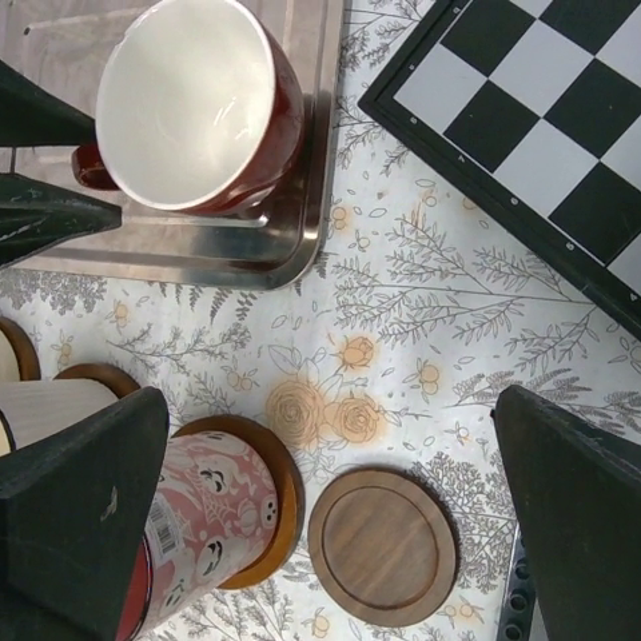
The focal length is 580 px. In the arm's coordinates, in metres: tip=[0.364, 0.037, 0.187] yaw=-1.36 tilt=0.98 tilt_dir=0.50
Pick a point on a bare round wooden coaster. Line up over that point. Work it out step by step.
Bare round wooden coaster: pixel (381, 533)
Where the gripper would land: (468, 374)
Offset right in the image ≈ -0.049 m
Offset up in the image ≈ -0.090 m
Image right, in the arm's axes = (cos(yaw), sin(yaw)) = (cos(-1.36), sin(-1.36)) = (0.209, -0.978)
Image up, in the arm's axes = (-sin(yaw), cos(yaw)) = (0.978, 0.209)
Move = offset right · image right + offset up · image up = -0.049 · (0.209, -0.978) + (-0.090) · (0.978, 0.209) = (-0.098, 0.029) m
Target = tip + move = (0.364, 0.037) + (-0.098, 0.029) = (0.266, 0.066) m
Distance to move = √((-0.098)² + 0.029²) = 0.102 m
Lined up to begin with (within 0.02 m)? 0.102 ≥ 0.02, so no
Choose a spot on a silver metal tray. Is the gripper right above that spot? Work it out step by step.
Silver metal tray: pixel (247, 250)
Where the gripper would land: (468, 374)
Offset right in the image ≈ -0.137 m
Offset up in the image ≈ 0.078 m
Image right, in the arm's axes = (cos(yaw), sin(yaw)) = (cos(-1.36), sin(-1.36)) = (0.209, -0.978)
Image up, in the arm's axes = (-sin(yaw), cos(yaw)) = (0.978, 0.209)
Move = offset right · image right + offset up · image up = -0.137 · (0.209, -0.978) + 0.078 · (0.978, 0.209) = (0.048, 0.150) m
Target = tip + move = (0.364, 0.037) + (0.048, 0.150) = (0.412, 0.187) m
Distance to move = √(0.048² + 0.150²) = 0.157 m
Lined up (within 0.02 m)? 0.157 ≥ 0.02, so no
